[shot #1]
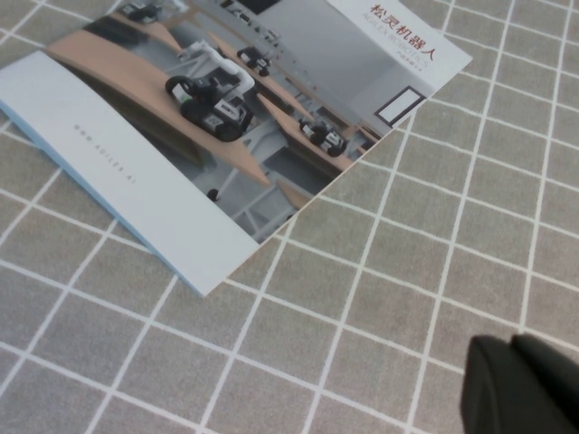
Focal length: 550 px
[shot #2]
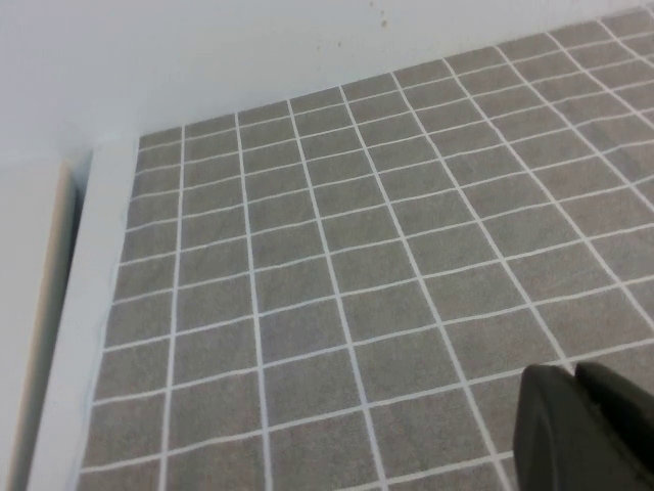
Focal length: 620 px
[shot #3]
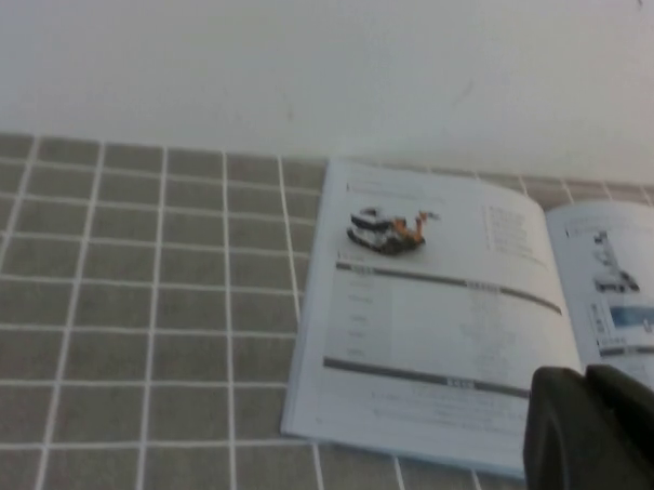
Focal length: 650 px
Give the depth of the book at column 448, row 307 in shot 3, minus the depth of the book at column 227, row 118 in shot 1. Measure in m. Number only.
0.146
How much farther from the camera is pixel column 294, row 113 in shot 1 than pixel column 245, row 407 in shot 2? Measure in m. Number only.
0.065
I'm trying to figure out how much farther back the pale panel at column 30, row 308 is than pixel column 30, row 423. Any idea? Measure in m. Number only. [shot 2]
0.070
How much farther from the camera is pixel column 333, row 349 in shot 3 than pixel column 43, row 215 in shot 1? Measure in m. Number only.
0.137
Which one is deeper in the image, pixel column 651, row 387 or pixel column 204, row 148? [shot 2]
pixel column 204, row 148
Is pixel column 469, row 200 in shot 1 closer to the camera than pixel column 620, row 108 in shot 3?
yes
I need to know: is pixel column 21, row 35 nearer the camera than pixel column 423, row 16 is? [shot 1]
yes
